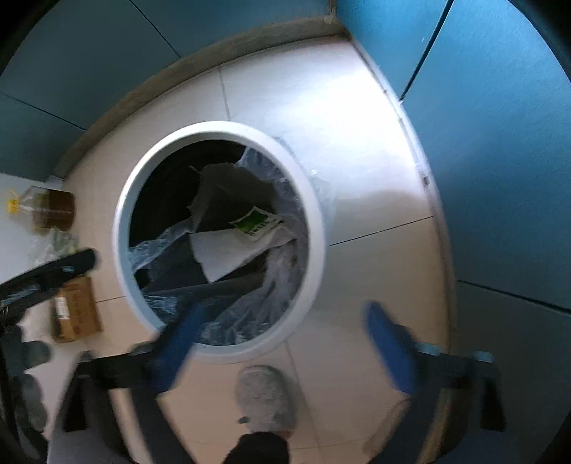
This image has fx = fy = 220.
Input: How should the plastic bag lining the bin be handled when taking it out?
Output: Gather the bag's edges together and lift it gently so it doesn't tear or spill what's inside.
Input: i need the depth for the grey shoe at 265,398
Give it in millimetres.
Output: 405 millimetres.
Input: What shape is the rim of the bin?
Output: The rim of the bin is round.
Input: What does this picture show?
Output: It shows a view down into a white-rimmed bin with a plastic liner and some litter in it, standing on a pale tiled floor beside blue-grey panels, with a person's grey shoe and blurry dark gripper parts near the bottom.
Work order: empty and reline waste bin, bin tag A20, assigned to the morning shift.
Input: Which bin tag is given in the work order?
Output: Bin tag A20
